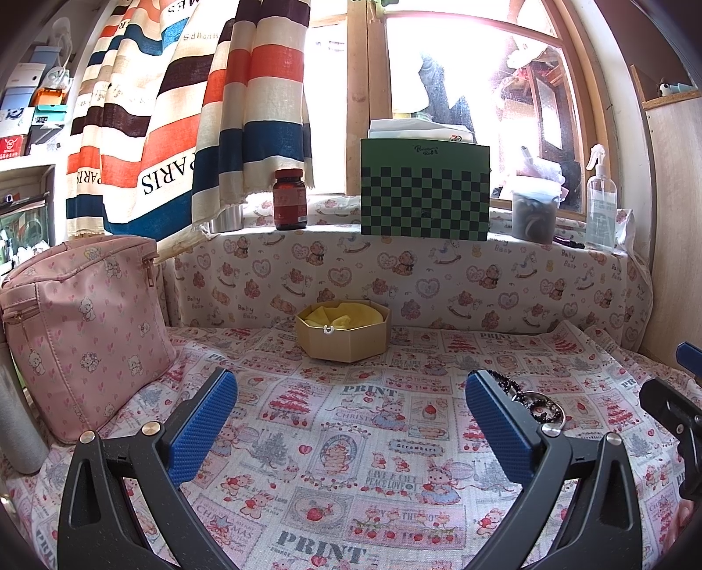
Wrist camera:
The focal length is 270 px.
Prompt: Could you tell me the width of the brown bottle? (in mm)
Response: 55 millimetres.

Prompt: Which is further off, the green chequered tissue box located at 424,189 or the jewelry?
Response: The green chequered tissue box.

